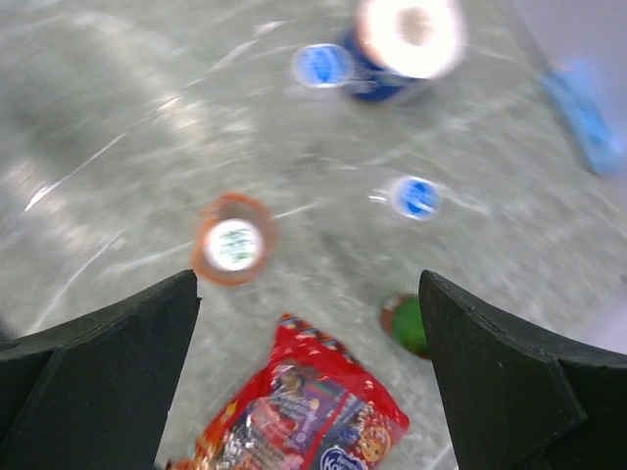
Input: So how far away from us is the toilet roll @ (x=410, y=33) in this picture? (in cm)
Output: The toilet roll @ (x=410, y=33) sits about 37.6 centimetres away.
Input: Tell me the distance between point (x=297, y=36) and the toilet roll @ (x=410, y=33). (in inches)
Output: That's roughly 5.6 inches.
